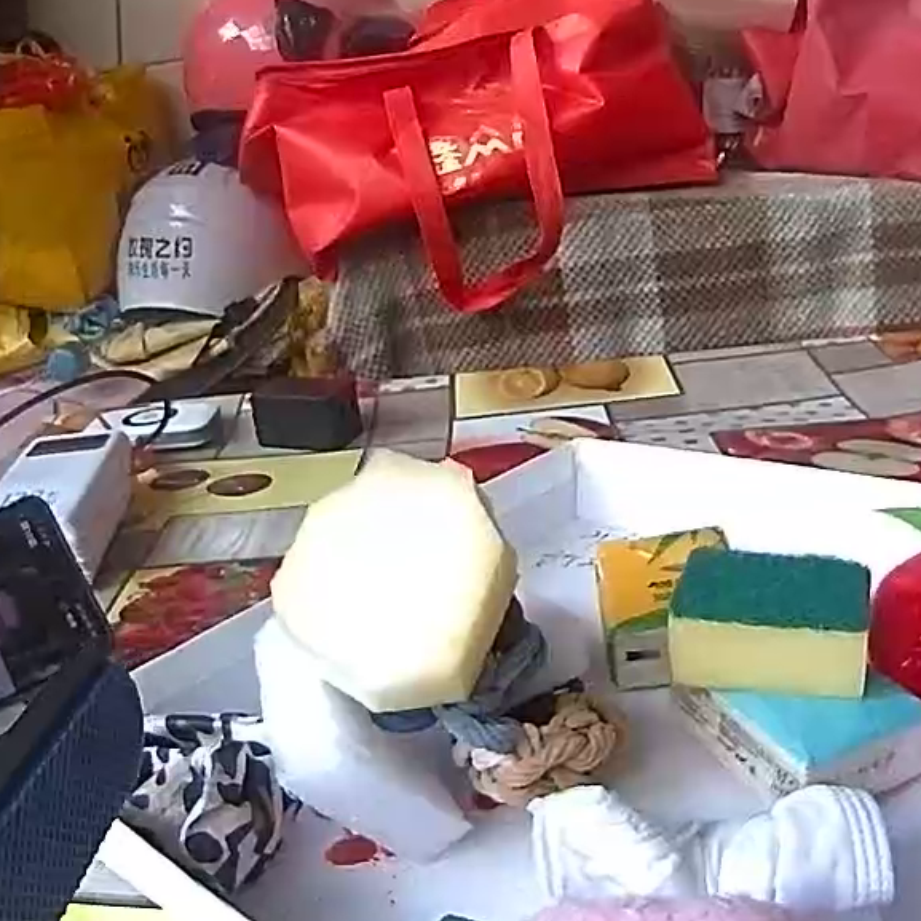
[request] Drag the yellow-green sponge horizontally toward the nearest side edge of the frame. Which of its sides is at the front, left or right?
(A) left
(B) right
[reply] B
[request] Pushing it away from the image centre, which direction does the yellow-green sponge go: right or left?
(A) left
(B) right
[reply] B
